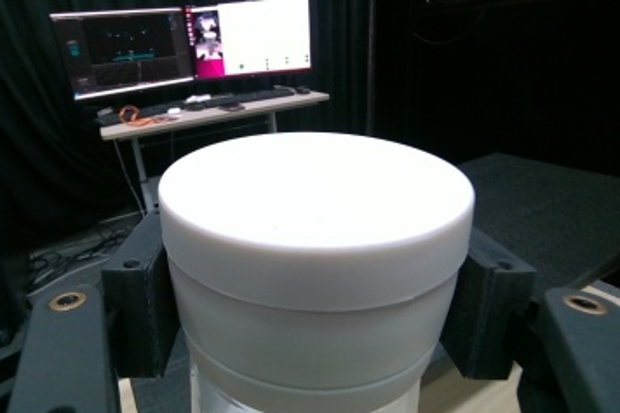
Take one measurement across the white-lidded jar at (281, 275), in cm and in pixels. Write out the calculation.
Actual size ≈ 5.2 cm
Opposite edges: (171, 275), (457, 275)
Apparent size = 457 - 171 = 286 px
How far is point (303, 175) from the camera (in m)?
0.077
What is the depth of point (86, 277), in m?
1.796
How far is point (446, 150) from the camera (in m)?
1.451
